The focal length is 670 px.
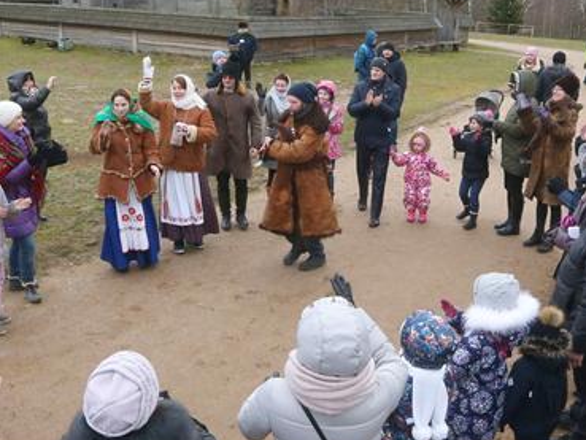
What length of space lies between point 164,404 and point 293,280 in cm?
430

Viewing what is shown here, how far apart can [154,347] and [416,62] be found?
21853 mm

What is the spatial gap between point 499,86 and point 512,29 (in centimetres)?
3122

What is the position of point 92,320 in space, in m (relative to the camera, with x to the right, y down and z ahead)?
(-1.66, 0.81, 5.57)

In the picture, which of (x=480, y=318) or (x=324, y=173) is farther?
(x=324, y=173)

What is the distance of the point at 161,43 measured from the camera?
21.3 meters

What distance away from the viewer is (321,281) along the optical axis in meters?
6.41

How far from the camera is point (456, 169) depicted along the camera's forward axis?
413 inches

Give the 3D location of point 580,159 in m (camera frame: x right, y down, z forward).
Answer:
(2.96, -0.64, 6.93)

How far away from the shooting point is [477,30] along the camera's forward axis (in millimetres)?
50074

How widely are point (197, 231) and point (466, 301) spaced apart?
8.92 ft

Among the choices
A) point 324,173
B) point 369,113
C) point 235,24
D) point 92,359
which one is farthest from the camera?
point 235,24

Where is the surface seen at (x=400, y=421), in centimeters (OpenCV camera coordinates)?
(46, 86, 297)

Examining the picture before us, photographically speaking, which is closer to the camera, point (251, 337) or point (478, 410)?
point (478, 410)

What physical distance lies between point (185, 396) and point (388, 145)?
13.3 ft

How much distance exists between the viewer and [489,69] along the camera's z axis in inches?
970

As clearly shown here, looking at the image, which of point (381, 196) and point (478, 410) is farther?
point (381, 196)

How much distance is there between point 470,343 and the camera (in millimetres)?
3236

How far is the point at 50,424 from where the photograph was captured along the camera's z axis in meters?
4.28

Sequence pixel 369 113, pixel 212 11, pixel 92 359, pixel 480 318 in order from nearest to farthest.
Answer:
pixel 480 318 < pixel 92 359 < pixel 369 113 < pixel 212 11

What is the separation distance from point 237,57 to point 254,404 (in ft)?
20.4

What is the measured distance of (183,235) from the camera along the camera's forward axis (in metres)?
6.86

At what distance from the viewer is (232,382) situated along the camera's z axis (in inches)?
189
